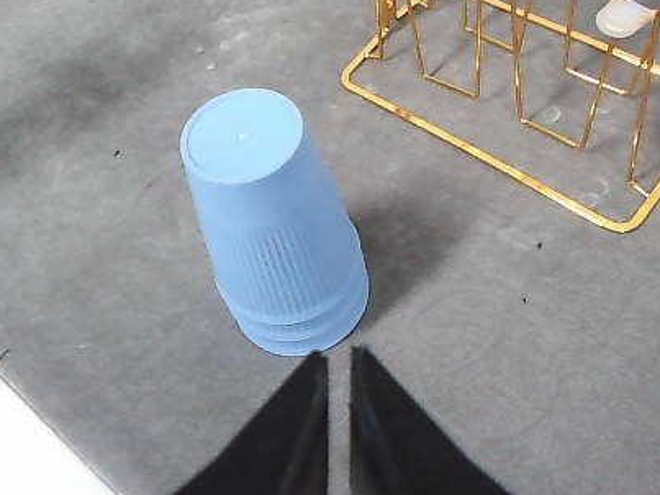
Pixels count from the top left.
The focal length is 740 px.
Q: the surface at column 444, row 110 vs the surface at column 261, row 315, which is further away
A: the surface at column 444, row 110
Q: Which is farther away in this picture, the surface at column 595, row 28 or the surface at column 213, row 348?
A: the surface at column 595, row 28
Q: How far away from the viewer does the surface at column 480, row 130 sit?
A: 0.489 metres
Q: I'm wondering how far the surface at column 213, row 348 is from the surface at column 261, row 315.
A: 0.057 metres
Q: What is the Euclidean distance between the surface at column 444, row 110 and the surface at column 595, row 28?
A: 0.129 metres
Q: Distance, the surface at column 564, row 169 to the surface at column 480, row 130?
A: 0.061 metres
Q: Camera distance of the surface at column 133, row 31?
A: 0.596 metres
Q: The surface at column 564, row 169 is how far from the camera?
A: 0.463 metres
